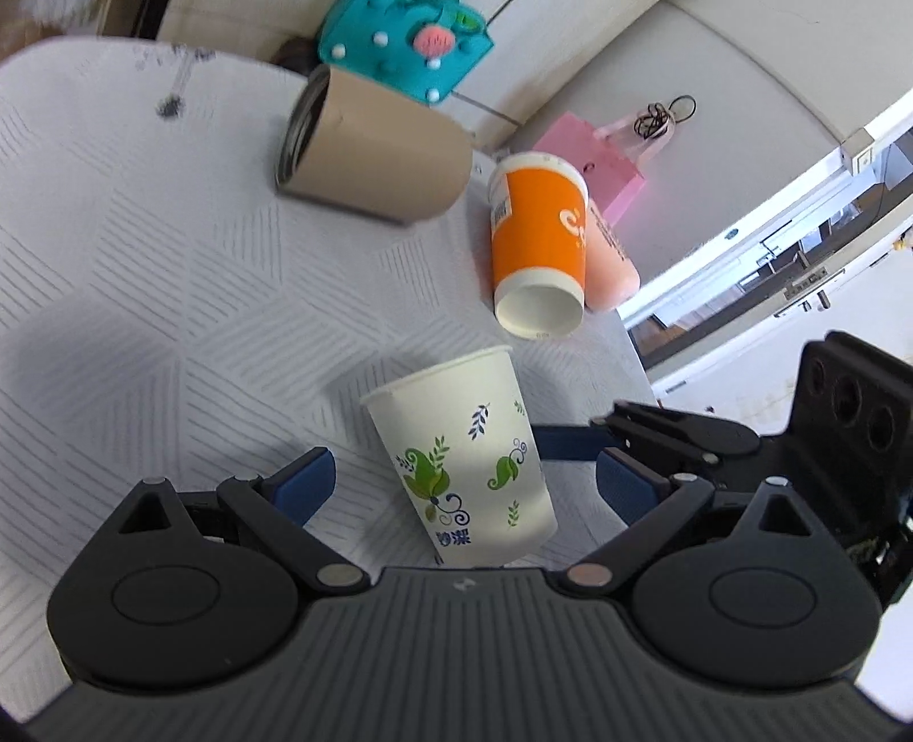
<question>Estimate where the pink bottle is relative to the camera in 3D, returning x, y, z in inches with axes x right, y down, z forward.</question>
<answer>[5.3, -2.5, 14.0]</answer>
<question>Can you work out the 3D position of the tan cylinder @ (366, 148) relative to the camera? Please use x right, y down, z forward and give the numbers in inches.</question>
<answer>[-1.8, -4.0, 7.5]</answer>
<question>Locate the orange cup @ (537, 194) in 3D relative to the camera. Output x, y, z in inches, where the axes are x right, y down, z forward.</question>
<answer>[2.1, -4.4, 11.3]</answer>
